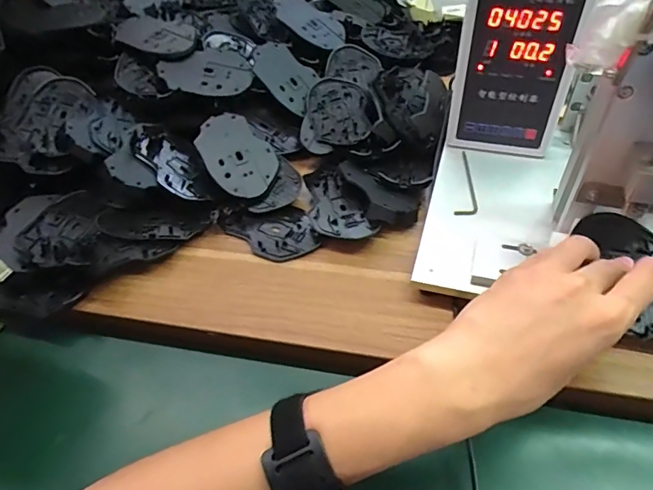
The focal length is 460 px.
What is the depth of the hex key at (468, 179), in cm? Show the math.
Opposite edges: (465, 151), (456, 215)
Physical span ≈ 6.8 cm
Span in pixels = √((465 − 456)² + (215 − 151)²) = 65 px
Distance = focal length × physical span ÷ span in pixels = 460 × 6.8 ÷ 65 = 48.1 cm
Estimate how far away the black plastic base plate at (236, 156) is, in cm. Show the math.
Opposite edges: (204, 122), (267, 189)
Physical span ≈ 10.3 cm
Span in pixels = √((267 − 204)² + (189 − 122)²) = 92 px
Distance = focal length × physical span ÷ span in pixels = 460 × 10.3 ÷ 92 = 51.5 cm
